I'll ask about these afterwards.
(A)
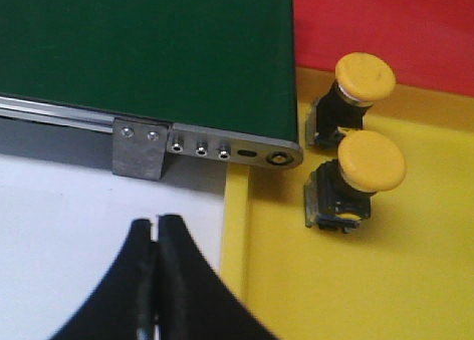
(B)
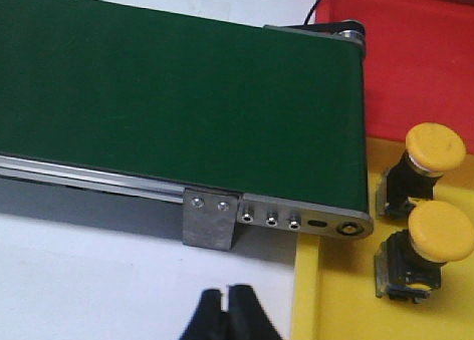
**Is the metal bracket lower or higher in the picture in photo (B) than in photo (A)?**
lower

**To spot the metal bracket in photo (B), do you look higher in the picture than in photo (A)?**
no

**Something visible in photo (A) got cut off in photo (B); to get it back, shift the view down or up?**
down

